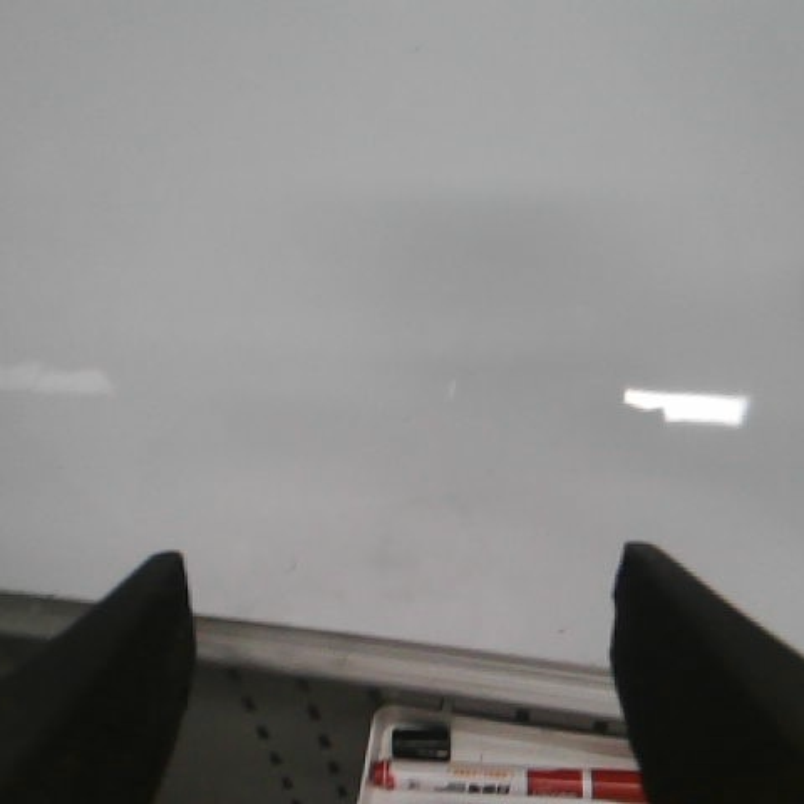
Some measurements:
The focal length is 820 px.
Tell me the horizontal and vertical moves to align the end effector with the marker near (x=453, y=778). Answer in centimetres. Return JSON. Positive means right and up.
Answer: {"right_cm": 2.6, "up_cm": -27.2}
How much does the wrist need to advance for the fingertips to be even with the marker near (x=453, y=778)? Answer in centimetres. Return JSON.
Answer: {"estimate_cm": 23.2}
